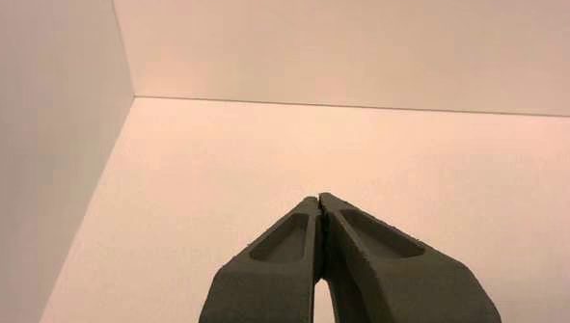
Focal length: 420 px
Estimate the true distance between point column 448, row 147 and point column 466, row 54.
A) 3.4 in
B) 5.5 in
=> B
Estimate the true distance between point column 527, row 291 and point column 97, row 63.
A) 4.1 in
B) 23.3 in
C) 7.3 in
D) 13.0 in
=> B
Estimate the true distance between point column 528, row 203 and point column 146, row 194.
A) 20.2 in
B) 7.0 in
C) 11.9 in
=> A
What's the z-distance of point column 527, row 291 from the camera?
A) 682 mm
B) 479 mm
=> B
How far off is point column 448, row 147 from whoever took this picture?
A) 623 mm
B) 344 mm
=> A
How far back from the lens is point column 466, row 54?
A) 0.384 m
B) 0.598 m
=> B
